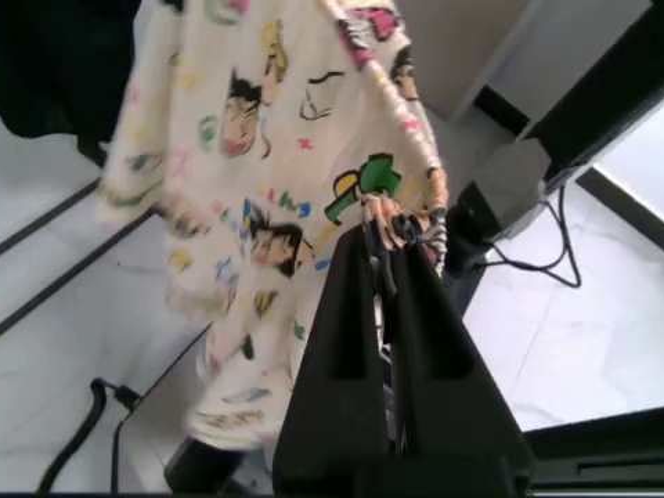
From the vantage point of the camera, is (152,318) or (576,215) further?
(576,215)

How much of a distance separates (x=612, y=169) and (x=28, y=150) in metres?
1.878

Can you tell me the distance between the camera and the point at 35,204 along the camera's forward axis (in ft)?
3.443

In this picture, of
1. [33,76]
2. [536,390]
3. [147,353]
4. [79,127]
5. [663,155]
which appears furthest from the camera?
[663,155]

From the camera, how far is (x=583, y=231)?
1.680 m

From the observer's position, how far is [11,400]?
848 mm

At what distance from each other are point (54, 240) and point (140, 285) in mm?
218

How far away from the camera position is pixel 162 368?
95.4cm

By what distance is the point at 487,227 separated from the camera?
0.598 meters

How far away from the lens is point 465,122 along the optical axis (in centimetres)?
169.3

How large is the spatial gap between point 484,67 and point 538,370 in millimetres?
997

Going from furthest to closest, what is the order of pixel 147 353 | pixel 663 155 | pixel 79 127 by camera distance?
pixel 663 155 → pixel 147 353 → pixel 79 127

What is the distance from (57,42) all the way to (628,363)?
5.616ft

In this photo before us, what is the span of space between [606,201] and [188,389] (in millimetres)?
1704

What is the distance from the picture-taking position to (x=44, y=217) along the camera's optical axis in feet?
3.405

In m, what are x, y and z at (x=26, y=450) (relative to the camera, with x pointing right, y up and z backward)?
(-0.555, -0.367, -0.816)

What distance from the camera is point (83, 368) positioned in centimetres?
91.0

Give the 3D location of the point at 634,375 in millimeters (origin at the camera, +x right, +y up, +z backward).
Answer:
(977, -409, -1432)

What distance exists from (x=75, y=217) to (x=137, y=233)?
14.3cm

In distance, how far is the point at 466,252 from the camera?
639 mm

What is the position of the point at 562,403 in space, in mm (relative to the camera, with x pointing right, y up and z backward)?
(669, -448, -1291)

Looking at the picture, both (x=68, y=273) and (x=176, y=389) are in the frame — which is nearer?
(x=176, y=389)
